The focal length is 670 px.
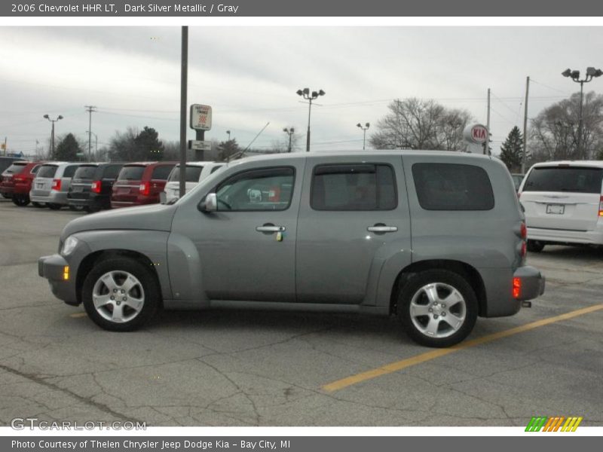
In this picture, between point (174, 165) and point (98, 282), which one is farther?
point (174, 165)

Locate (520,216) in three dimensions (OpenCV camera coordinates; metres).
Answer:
(2.01, -0.09, 6.17)

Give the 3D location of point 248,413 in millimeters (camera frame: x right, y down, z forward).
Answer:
(-348, 1226, 4398)

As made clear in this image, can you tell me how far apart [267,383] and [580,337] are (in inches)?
137

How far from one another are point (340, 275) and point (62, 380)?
8.29 ft

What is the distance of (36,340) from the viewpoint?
621 centimetres

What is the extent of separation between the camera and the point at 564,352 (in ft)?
20.3

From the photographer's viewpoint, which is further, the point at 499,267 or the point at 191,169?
the point at 191,169

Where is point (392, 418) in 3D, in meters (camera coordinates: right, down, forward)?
(0.59, 1.25, 4.36)

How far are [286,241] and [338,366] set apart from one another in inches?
50.8

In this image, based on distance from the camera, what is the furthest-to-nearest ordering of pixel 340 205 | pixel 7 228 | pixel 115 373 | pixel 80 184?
pixel 80 184
pixel 7 228
pixel 340 205
pixel 115 373

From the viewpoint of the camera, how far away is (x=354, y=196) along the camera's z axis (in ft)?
20.7

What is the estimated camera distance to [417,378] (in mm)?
5254

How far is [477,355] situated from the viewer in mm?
5988

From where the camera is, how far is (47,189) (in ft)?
79.5

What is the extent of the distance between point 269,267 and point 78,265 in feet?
6.14

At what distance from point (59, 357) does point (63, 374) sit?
537 millimetres

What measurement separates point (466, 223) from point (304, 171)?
5.18ft

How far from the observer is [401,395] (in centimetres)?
484

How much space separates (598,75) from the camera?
112ft

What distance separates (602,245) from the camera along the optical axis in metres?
12.9

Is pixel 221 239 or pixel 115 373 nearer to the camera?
pixel 115 373

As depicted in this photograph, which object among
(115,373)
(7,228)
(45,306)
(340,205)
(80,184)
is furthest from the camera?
(80,184)
